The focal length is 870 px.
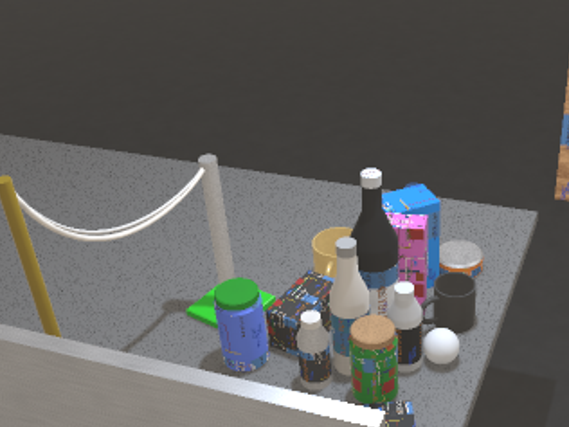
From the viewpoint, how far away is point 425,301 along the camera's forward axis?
1372mm

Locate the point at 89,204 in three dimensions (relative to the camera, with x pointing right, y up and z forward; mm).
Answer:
(-407, 17, 1852)

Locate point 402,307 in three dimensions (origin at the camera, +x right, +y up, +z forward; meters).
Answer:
(0.175, -0.139, 1.276)

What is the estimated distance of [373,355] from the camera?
1.217 m

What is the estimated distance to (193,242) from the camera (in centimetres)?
169.5

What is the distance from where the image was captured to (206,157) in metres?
1.354

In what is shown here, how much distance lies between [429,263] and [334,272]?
16.5 cm

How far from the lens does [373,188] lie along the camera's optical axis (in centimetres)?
125.5

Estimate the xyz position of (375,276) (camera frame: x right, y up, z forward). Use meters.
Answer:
(0.138, -0.096, 1.311)

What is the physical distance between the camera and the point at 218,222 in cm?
139.7

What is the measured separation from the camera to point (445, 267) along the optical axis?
4.946 ft

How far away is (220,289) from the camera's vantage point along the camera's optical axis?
132.6cm

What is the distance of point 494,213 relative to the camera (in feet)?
5.534
